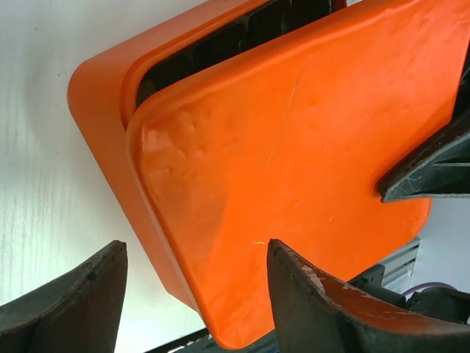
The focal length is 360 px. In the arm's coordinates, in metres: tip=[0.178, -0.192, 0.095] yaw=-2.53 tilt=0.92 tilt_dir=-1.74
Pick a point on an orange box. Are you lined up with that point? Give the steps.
Orange box: at (252, 150)
Spot straight below the gripper: (175, 238)
Error right in the image ≈ 0.029 m
Error up in the image ≈ 0.037 m
Image right, in the arm's axes = (cos(yaw), sin(yaw)) = (cos(-2.53), sin(-2.53)) = (-0.819, -0.574)
Image up, in the arm's axes = (-sin(yaw), cos(yaw)) = (0.574, -0.819)
Move = error right · image right + error up · image up = 0.029 · (-0.819, -0.574) + 0.037 · (0.574, -0.819) = (-0.003, -0.047) m
New position = tip + move = (0.178, -0.192) + (-0.003, -0.047) = (0.175, -0.239) m
Length of the move = √((-0.003)² + (-0.047)²) = 0.047 m
Lined up (within 0.02 m)? 0.047 ≥ 0.02, so no
